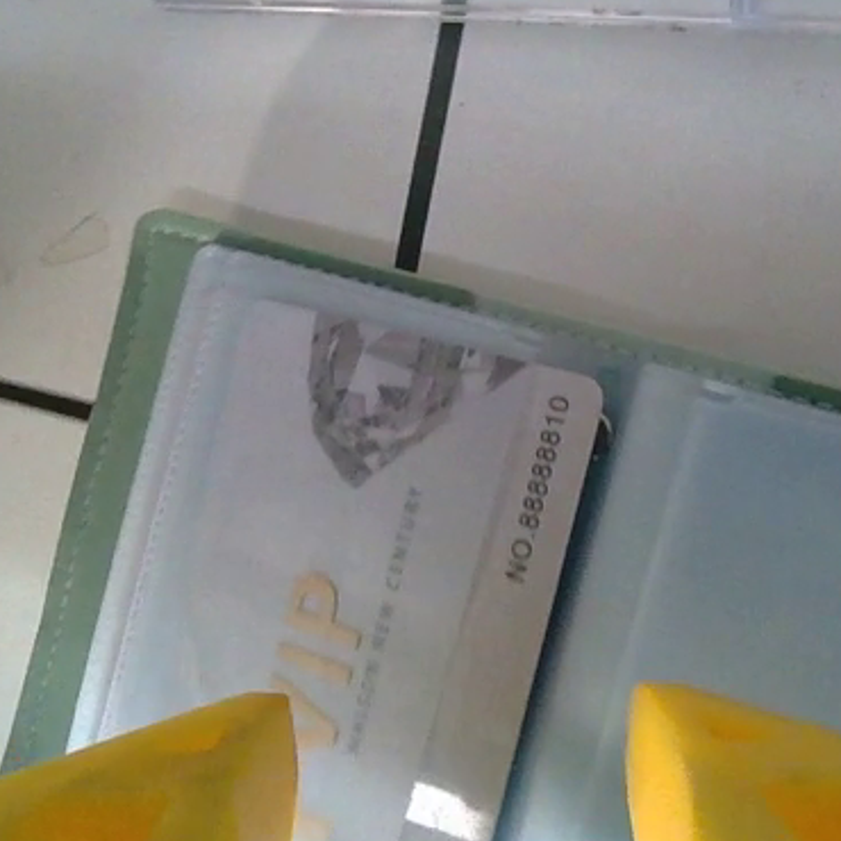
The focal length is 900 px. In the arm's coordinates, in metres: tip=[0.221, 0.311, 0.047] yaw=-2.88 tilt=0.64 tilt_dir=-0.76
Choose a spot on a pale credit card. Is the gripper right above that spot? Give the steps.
Pale credit card: at (396, 560)
Spot straight below the gripper: (539, 675)
Error right in the picture: about -0.021 m
Error up in the picture: about 0.015 m
Picture right, in the arm's axes = (cos(yaw), sin(yaw)) = (cos(-2.88), sin(-2.88)) = (-0.966, -0.259)
Picture up, in the arm's axes = (-sin(yaw), cos(yaw)) = (0.259, -0.966)
Move = error right * picture right + error up * picture up = -0.021 * (-0.966, -0.259) + 0.015 * (0.259, -0.966) = (0.024, -0.009) m
Goal = tip + move = (0.221, 0.311) + (0.024, -0.009) = (0.245, 0.302) m
Length of the move = sqrt(0.024^2 + (-0.009)^2) = 0.026 m
Lined up (within 0.02 m)? 0.026 >= 0.02, so no
